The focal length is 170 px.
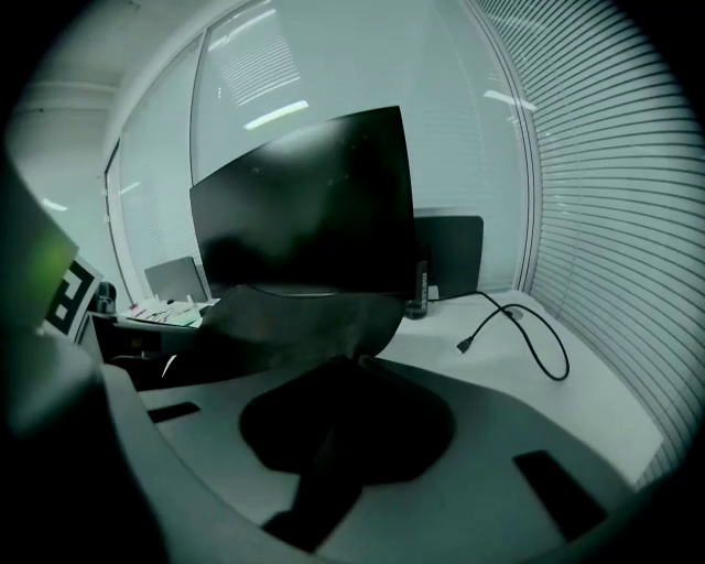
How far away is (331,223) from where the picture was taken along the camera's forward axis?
0.298m

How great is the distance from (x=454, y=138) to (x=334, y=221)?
445 millimetres

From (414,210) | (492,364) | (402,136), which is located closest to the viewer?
(402,136)

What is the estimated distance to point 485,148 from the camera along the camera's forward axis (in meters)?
0.336

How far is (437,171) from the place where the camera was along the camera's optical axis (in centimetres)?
39.3

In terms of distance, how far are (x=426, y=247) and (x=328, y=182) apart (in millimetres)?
250

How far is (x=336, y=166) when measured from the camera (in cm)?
26.1

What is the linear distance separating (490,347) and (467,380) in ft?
0.361

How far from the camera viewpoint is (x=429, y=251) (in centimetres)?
37.2

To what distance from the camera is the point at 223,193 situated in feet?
1.059

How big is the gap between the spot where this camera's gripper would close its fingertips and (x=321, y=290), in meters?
0.253

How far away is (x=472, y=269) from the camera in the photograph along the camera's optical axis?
16.94 inches

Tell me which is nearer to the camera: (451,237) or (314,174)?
(314,174)

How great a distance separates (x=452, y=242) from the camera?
41.2cm

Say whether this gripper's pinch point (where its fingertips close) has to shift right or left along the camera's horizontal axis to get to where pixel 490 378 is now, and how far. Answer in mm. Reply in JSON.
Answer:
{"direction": "right", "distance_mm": 256}

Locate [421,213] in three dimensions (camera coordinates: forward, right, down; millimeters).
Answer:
(446, 197, -196)

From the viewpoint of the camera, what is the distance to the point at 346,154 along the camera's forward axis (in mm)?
250

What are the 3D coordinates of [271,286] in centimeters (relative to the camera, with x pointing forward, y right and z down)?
(37.7, -19.9, 1.7)

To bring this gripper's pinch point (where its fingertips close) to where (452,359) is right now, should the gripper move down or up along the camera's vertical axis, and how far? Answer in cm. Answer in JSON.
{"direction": "down", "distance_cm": 10.7}

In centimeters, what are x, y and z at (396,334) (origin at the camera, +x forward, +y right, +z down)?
(38.0, 10.1, 13.1)

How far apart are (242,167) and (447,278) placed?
0.604 m

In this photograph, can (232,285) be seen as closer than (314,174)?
No

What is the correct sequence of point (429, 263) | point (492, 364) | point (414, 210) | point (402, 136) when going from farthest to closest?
point (414, 210) → point (429, 263) → point (492, 364) → point (402, 136)

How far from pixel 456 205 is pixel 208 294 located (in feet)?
3.491

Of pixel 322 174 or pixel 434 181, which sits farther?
pixel 434 181

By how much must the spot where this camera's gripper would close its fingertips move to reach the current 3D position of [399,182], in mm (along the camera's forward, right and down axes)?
(144, 84, -218)

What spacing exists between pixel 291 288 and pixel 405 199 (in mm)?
297
